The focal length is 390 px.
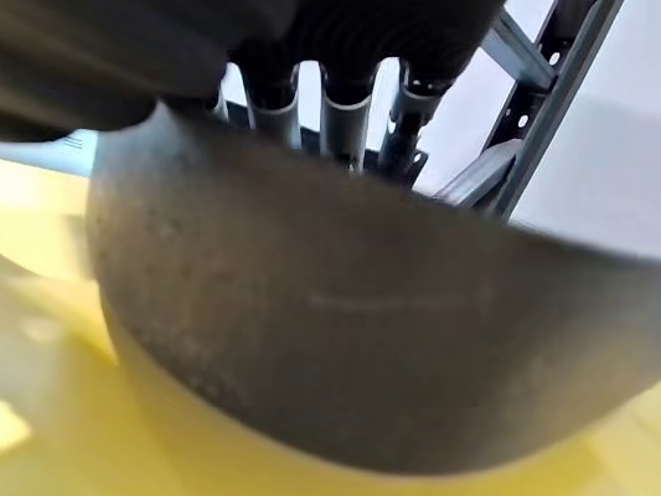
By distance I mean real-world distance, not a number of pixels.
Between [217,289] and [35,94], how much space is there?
0.05 metres

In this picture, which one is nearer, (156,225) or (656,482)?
(156,225)

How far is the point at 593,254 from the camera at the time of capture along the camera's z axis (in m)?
0.08

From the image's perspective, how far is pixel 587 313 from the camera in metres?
0.09

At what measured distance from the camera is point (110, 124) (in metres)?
0.07

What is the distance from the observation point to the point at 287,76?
100 mm

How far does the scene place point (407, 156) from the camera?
0.15m

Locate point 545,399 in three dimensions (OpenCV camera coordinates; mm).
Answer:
(51, 36, 98)

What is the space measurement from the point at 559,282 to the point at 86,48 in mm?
88

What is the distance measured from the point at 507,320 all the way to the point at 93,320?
126mm

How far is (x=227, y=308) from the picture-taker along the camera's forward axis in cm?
8.6

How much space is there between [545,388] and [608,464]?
4.19 inches

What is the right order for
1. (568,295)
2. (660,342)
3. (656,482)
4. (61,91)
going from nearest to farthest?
(61,91) → (568,295) → (660,342) → (656,482)

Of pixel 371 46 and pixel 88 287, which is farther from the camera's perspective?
pixel 88 287

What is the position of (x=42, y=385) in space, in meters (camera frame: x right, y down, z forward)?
(-0.078, 0.037, 0.101)

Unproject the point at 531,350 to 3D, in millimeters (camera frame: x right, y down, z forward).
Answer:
(41, 21, 85)

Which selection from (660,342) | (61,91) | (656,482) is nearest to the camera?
(61,91)

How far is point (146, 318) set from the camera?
0.10 m

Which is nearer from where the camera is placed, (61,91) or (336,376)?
(61,91)

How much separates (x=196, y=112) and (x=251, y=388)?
62mm

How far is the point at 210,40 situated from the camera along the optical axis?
0.203 ft

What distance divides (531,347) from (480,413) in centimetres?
1.9

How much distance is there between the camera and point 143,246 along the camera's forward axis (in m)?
0.09
